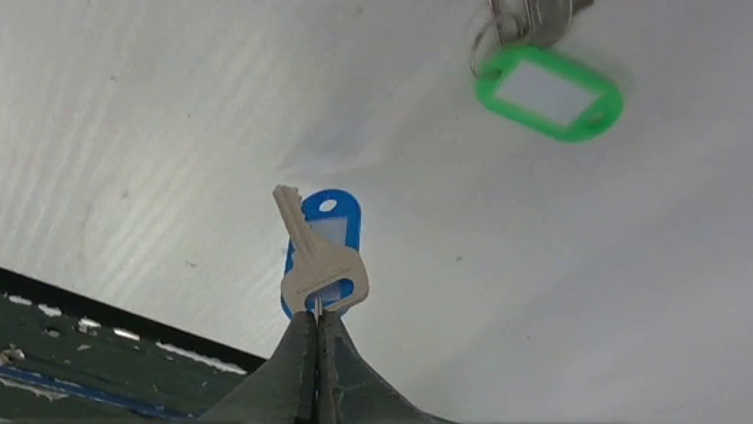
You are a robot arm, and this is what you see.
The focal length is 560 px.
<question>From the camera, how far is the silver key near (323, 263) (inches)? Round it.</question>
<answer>Depth: 6in.</answer>
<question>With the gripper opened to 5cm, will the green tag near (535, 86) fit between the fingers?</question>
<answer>Yes.</answer>
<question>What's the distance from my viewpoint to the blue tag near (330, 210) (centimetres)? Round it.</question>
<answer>Roughly 18cm from the viewpoint.</answer>
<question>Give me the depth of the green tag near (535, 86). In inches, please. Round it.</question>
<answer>I'd estimate 6in.</answer>
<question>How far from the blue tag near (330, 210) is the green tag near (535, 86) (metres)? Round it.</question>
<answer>Close to 0.07m.</answer>
